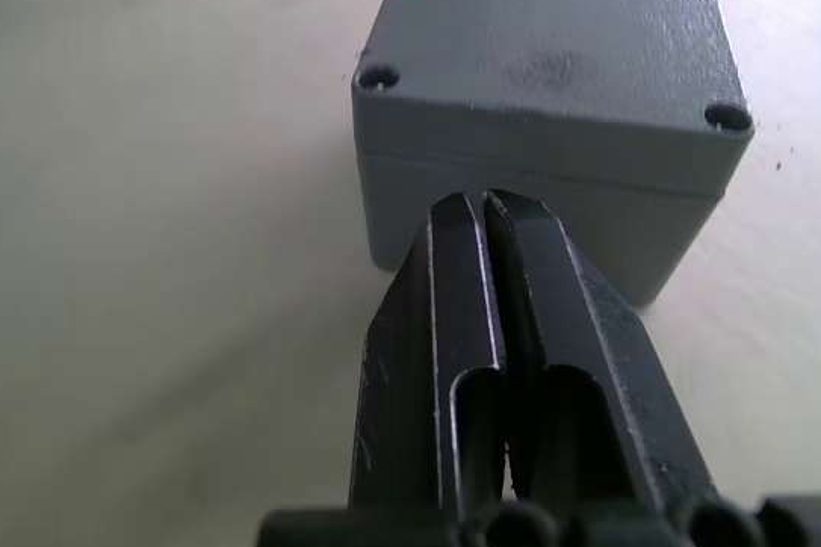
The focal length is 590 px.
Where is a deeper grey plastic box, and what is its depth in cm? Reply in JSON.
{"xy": [545, 59], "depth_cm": 10.7}
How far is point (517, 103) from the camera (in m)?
0.10
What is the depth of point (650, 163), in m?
0.10
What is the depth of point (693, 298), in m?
0.14
